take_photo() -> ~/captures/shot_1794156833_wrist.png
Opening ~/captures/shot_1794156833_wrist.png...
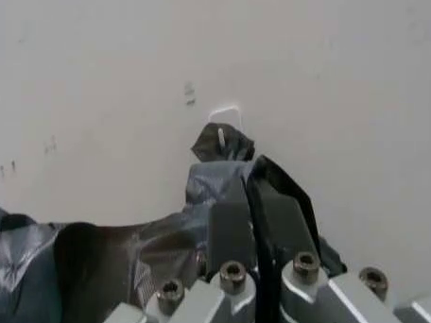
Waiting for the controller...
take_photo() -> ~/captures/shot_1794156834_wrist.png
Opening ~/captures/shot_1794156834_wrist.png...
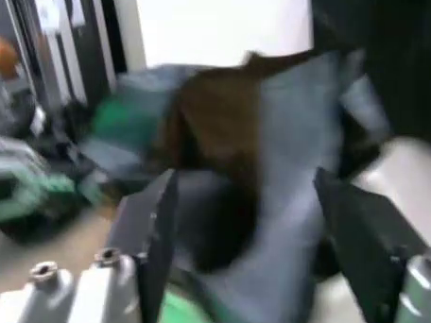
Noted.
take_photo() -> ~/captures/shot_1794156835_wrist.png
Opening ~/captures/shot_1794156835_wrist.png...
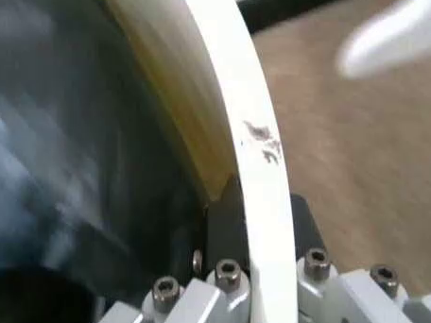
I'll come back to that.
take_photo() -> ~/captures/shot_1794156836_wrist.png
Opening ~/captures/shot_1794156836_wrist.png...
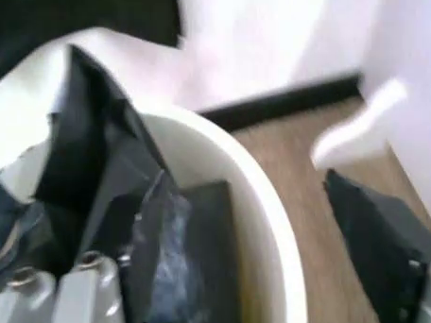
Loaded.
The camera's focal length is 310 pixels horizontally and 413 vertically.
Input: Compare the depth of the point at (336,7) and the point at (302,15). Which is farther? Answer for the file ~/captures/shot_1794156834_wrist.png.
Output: The point at (302,15)
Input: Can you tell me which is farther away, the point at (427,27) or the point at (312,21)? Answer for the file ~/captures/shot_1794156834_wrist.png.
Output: The point at (312,21)
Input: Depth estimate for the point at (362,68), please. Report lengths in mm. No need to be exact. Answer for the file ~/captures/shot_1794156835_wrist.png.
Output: About 455 millimetres
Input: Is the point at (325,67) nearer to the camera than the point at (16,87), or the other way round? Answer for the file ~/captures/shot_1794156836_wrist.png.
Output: The point at (16,87)
